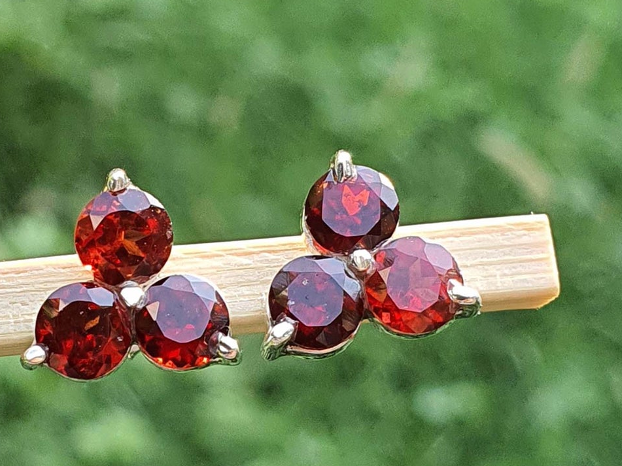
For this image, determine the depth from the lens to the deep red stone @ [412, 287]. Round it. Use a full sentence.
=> The camera sees the deep red stone @ [412, 287] at a depth of 5 inches.
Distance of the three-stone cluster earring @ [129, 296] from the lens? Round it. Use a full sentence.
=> The three-stone cluster earring @ [129, 296] sits 5 inches from the camera.
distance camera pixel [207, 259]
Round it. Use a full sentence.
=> The depth of pixel [207, 259] is 5 inches.
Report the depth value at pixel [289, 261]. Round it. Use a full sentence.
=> Pixel [289, 261] is at a depth of 5 inches.
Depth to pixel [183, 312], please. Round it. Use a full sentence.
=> Looking through the camera, pixel [183, 312] is about 4 inches away.
